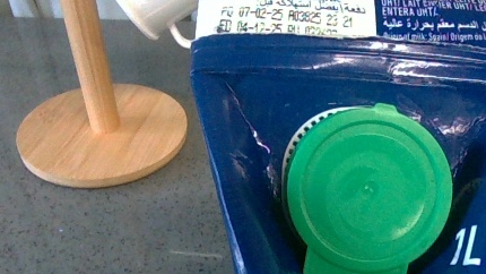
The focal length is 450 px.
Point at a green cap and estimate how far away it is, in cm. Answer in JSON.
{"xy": [370, 174], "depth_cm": 7.8}
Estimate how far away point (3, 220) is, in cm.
29.6
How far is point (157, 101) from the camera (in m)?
0.394
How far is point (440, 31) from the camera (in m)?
0.088
